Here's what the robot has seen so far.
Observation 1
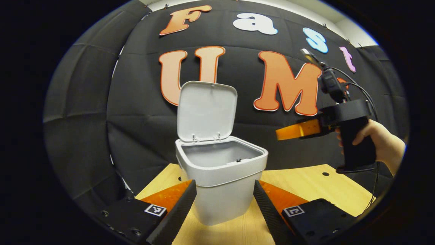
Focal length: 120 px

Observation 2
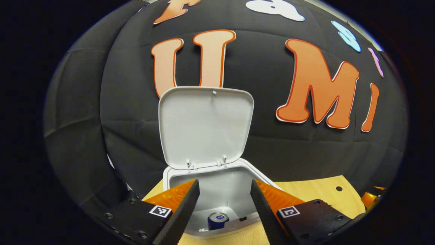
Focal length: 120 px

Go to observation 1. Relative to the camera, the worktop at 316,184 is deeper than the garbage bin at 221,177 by 21 cm.
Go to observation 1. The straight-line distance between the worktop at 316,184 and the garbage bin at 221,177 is 68 cm.
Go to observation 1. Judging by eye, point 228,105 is 47 cm from the camera.
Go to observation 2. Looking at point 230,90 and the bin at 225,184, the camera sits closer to point 230,90.
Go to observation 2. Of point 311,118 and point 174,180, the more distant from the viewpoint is point 311,118.
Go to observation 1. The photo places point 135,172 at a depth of 68 cm.
